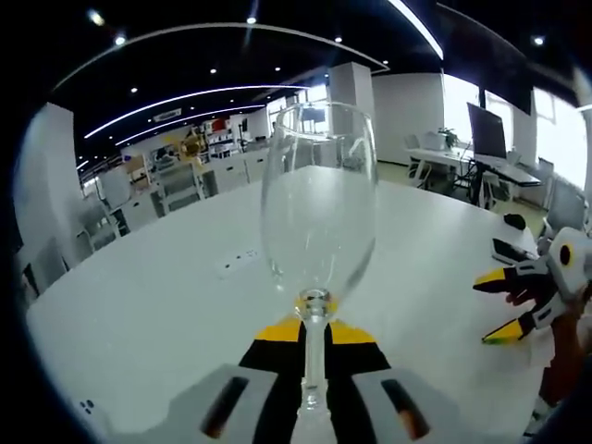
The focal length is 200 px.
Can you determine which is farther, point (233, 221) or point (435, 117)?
point (435, 117)

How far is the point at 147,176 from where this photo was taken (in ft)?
6.311

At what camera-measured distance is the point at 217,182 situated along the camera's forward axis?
1996 mm

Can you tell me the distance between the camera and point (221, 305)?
28.3 centimetres

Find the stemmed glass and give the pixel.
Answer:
(318, 208)

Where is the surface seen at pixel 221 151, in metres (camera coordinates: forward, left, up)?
(5.494, 2.861, 2.488)

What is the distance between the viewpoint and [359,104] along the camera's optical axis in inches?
130.71

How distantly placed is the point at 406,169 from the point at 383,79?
102.43 inches

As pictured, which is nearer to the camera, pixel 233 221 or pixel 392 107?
pixel 233 221

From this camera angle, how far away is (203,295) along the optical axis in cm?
30.4

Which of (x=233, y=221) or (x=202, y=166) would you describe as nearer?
(x=233, y=221)

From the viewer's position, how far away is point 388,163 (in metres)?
4.761

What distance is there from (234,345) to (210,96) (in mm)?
6018

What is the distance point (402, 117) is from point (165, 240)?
5.232 metres

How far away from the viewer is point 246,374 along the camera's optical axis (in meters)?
0.052

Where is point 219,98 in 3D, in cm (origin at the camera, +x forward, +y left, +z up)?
(443.1, 271.0, 389.1)

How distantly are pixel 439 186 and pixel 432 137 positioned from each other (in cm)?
67.7

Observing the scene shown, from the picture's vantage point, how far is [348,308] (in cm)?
26.5
